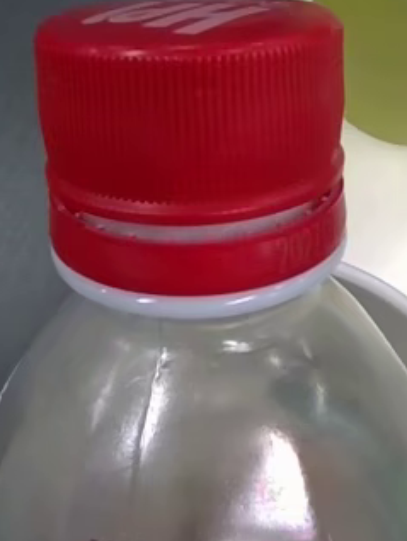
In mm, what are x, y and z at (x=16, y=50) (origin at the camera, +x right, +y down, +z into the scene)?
(-144, -170, 515)

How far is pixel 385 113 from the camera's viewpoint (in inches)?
16.79

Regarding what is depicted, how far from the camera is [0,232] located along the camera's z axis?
1.641 ft

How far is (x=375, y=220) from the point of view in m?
0.49

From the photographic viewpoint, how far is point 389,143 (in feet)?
1.62

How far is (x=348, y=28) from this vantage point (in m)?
0.36

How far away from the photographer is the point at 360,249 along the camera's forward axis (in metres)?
0.49

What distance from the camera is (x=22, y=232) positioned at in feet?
1.64

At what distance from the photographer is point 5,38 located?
0.52 m

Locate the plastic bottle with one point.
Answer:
[213,465]
